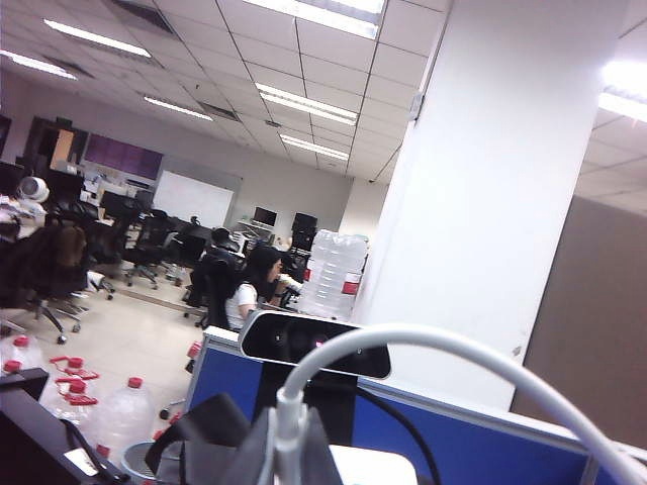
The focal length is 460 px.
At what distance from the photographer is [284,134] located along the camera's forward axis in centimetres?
514.8

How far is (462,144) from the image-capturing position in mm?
1704

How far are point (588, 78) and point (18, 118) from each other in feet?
19.598

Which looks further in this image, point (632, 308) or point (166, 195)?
point (166, 195)

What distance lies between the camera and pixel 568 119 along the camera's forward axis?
1.661m

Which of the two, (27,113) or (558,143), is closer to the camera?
(558,143)

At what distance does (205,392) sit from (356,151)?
183.36 inches

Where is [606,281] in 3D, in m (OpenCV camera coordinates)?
(0.957, 0.140, 1.598)

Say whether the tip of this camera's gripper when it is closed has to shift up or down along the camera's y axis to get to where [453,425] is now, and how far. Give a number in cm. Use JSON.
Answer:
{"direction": "down", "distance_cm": 21.6}

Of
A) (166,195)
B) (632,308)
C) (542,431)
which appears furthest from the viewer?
(166,195)

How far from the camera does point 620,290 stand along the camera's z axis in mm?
1593

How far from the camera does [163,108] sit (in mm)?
5305

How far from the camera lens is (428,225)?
170.5cm

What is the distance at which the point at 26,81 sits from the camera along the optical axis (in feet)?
17.742

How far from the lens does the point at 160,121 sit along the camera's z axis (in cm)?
528.9

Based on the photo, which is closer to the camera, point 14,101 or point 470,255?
point 470,255

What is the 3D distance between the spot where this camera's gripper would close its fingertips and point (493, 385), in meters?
1.565

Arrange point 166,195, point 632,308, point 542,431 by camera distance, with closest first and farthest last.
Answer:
point 542,431
point 632,308
point 166,195

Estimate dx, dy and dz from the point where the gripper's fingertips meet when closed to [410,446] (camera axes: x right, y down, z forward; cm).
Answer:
(12.0, 24.1, 53.0)

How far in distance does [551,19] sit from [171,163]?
14.468 feet

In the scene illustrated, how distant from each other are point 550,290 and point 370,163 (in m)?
3.626

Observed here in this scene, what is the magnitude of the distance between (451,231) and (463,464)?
1143 mm

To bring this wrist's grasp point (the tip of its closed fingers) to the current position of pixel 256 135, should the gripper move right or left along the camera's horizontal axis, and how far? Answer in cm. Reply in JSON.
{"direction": "left", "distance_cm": 81.7}

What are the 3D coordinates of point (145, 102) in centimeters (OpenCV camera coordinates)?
(-211.5, -159.1, 530.5)

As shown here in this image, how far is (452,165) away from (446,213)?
0.182 metres

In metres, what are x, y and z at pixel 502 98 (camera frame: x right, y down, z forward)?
(0.635, -0.522, 1.690)

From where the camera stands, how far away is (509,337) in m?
1.653
